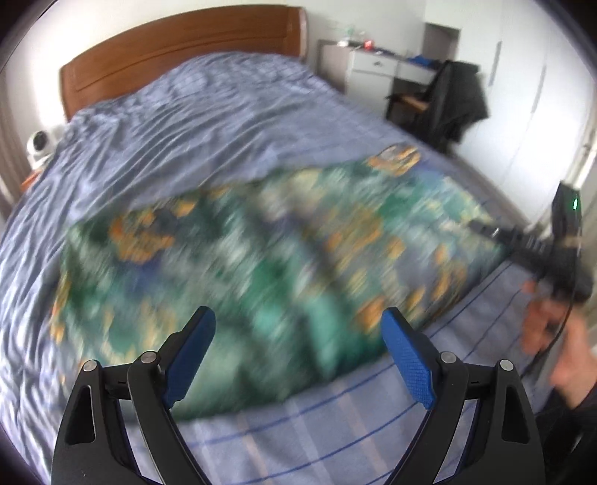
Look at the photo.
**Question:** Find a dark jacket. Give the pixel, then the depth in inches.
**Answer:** (451, 100), 45.1 inches

